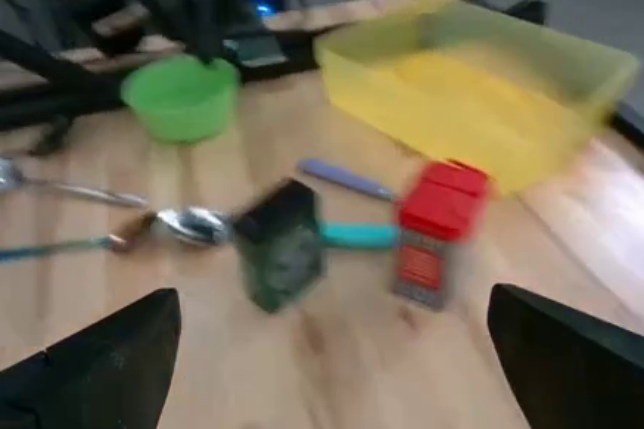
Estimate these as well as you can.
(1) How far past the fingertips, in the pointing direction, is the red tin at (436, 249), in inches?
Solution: 7.2 in
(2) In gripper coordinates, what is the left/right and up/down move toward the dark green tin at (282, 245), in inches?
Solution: 0.9 in to the left, then 2.4 in down
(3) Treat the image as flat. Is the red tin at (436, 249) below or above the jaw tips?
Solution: above
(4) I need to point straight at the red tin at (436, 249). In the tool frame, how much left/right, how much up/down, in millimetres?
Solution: 74 mm to the right, then 60 mm down
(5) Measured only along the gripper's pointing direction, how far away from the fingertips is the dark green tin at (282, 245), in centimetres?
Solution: 19.5 cm
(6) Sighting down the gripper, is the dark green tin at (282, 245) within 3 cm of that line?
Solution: no
